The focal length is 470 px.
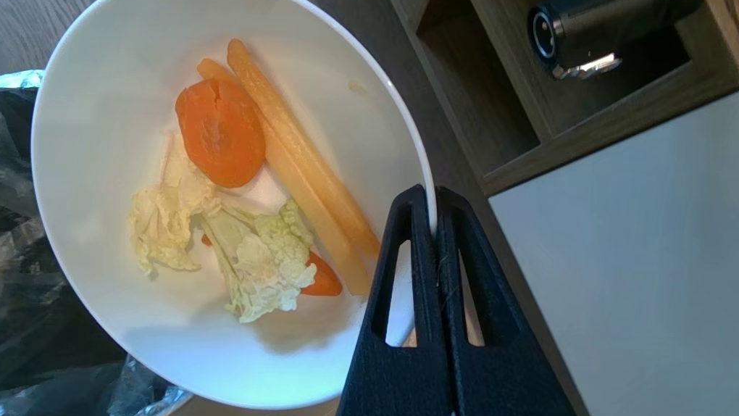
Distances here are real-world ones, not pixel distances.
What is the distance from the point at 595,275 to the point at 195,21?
12.76 inches

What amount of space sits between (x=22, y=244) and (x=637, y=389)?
44.2 cm

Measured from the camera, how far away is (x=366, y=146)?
0.490ft

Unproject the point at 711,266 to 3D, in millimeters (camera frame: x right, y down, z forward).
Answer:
(181, 31, 235)

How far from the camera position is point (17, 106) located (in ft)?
0.835

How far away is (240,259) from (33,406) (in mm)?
174

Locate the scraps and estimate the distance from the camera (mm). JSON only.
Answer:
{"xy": [222, 139], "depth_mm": 159}

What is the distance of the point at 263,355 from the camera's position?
6.21 inches

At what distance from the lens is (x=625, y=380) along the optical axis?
36.8 centimetres

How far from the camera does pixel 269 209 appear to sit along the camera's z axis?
16.9cm

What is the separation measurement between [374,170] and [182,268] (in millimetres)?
78

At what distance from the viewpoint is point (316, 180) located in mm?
156

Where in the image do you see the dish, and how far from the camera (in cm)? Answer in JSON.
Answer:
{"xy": [116, 100], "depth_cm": 15.0}

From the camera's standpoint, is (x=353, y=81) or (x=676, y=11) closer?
(x=353, y=81)

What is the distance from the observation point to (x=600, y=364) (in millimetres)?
397

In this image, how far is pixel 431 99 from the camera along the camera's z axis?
61.5 centimetres

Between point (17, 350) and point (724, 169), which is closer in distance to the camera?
point (724, 169)

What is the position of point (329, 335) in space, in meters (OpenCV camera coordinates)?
(-0.014, 0.044, 0.161)

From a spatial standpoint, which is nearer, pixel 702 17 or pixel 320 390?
pixel 320 390
